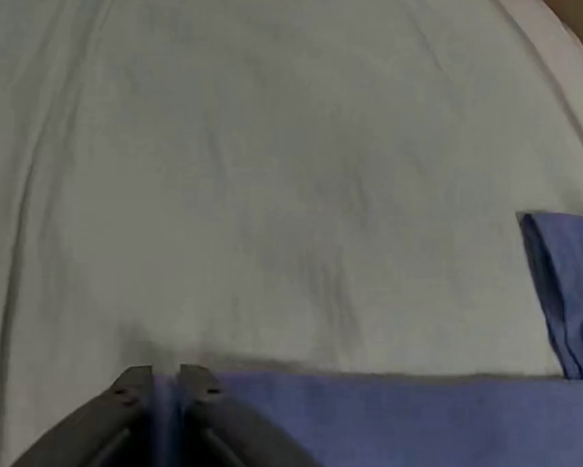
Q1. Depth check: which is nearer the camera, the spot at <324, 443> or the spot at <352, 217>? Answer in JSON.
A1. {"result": "spot at <324, 443>"}

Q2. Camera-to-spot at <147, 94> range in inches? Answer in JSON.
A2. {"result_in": 7.7}

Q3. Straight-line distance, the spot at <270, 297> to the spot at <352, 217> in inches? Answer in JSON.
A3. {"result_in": 2.5}

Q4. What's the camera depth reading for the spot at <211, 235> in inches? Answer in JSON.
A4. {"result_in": 6.7}

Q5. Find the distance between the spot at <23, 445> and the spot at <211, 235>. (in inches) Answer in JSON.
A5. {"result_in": 4.7}

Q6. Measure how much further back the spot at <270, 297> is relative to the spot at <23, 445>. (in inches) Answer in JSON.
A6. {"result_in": 2.4}

